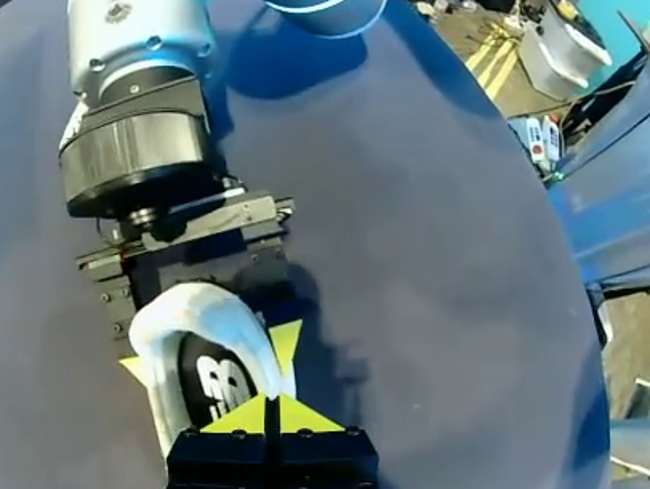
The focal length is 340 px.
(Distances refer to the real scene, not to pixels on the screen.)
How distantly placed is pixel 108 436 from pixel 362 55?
44.0 centimetres

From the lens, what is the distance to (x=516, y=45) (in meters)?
1.589

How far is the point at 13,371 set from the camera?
19.2cm

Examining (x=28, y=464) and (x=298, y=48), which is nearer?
(x=28, y=464)

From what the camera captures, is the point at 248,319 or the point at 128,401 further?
the point at 128,401

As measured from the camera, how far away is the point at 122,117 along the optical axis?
105mm

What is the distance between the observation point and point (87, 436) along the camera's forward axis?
192 millimetres

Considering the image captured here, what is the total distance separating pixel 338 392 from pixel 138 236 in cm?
17.5

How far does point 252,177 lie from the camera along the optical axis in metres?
0.272

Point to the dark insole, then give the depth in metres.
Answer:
(216, 379), 0.189 metres

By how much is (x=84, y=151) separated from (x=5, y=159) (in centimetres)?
31.0

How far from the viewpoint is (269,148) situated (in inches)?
11.10

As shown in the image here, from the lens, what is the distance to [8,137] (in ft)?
0.833

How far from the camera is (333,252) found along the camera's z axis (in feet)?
0.862

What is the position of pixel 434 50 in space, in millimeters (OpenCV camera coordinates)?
(141, -235, 351)

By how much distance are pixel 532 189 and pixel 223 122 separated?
1.045 feet

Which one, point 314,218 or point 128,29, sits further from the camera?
point 314,218

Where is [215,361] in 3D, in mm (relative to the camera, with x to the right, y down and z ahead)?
(-66, 72, 191)
